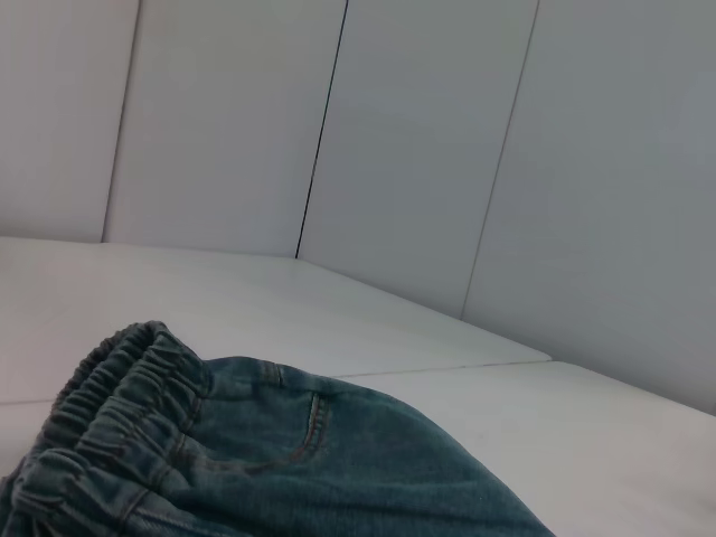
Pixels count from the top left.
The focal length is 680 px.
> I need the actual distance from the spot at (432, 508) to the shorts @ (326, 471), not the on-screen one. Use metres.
0.063 meters.
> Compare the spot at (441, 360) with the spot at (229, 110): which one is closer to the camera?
The spot at (441, 360).
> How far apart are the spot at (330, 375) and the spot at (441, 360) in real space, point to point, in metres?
0.195 meters.
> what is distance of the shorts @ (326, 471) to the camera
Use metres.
0.347 meters.
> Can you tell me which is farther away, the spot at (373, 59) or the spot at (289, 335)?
The spot at (373, 59).
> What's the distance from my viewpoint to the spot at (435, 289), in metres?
1.130 meters.
